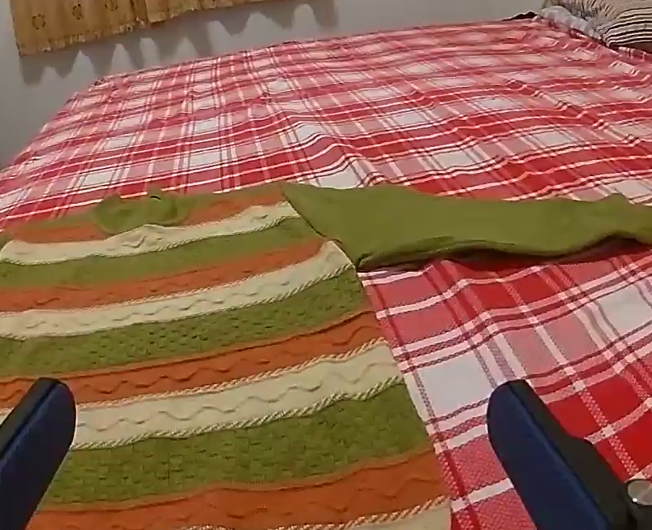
(1) Estimate depth: the spot at pixel x=358, y=458. [inches]
Solution: 10.7 inches.
(2) Looking at this photo, is the spot at pixel x=105, y=122 farther from the camera than the spot at pixel x=469, y=103?
Solution: Yes.
(3) Could you work out the distance between the spot at pixel x=242, y=491 and the spot at pixel x=17, y=24, in inches?
Solution: 84.1 inches.
(4) Could you estimate how far the spot at pixel x=242, y=491 is from the camera, in inches?
Solution: 10.1 inches.
